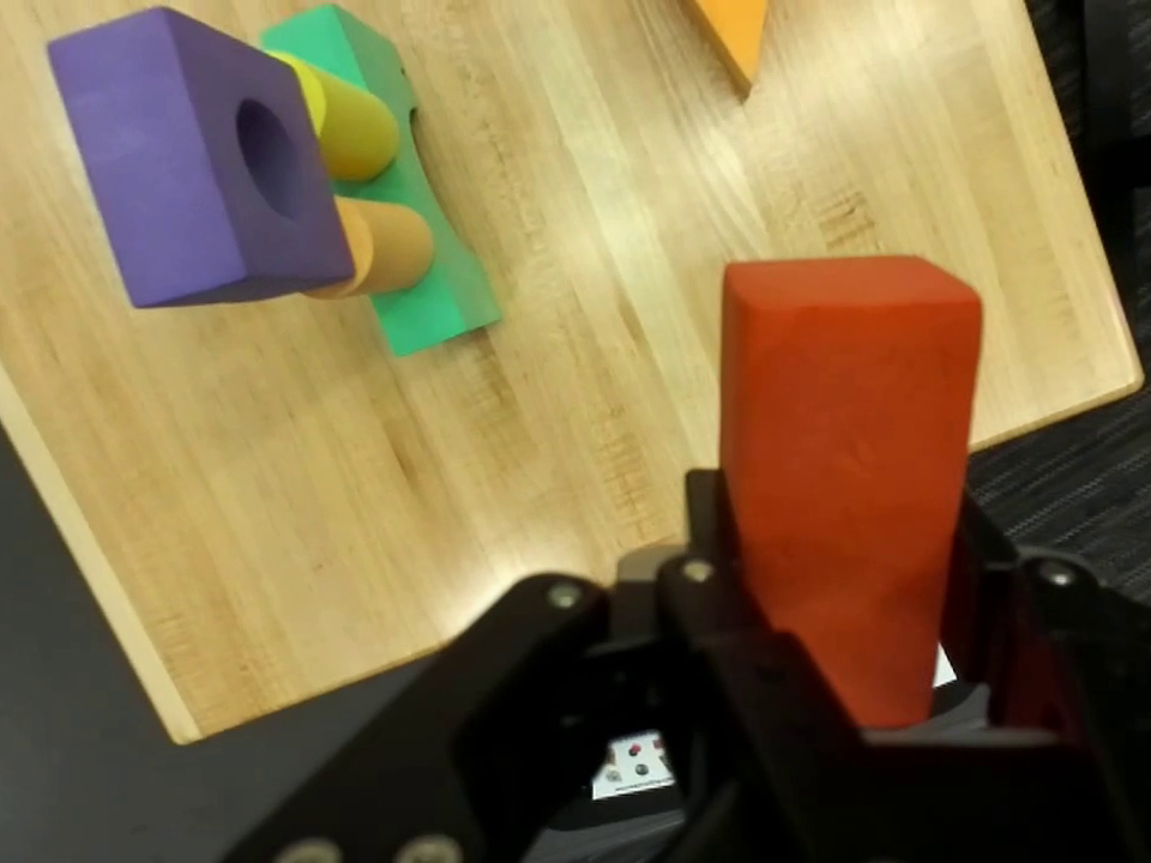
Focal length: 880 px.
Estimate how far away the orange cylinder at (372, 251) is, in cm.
34.1
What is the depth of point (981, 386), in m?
0.468
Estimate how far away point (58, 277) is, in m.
0.486
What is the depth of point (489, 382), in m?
0.484
